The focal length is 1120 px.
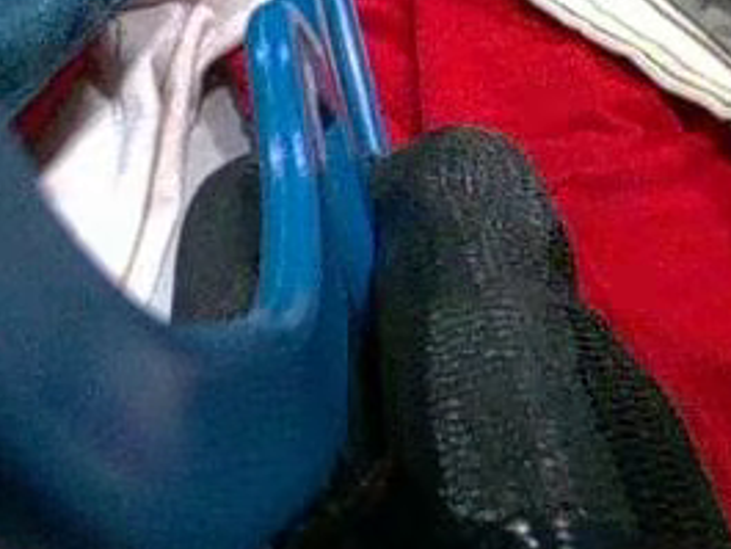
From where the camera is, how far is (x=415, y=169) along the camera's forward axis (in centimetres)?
7.9

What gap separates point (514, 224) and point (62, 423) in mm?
35

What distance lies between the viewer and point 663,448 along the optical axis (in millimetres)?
62

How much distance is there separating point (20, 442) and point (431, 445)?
2.3cm

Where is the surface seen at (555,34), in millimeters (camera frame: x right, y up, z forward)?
(51, 64, 297)

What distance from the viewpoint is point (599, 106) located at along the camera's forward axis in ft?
0.92

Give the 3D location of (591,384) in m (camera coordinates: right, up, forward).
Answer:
(0.012, -0.006, 0.063)

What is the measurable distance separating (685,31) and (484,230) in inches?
9.38

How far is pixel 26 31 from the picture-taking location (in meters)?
0.24

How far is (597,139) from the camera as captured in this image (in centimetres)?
27.4

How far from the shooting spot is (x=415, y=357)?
0.07 meters

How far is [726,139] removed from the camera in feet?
0.91

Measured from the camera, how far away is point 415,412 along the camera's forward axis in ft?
0.21

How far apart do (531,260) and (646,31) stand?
23.4cm

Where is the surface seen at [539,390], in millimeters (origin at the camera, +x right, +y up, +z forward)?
(9, -6, 62)

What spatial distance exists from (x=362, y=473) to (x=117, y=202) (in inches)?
7.40

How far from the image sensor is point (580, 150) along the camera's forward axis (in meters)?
0.27

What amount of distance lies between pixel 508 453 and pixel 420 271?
0.01 m
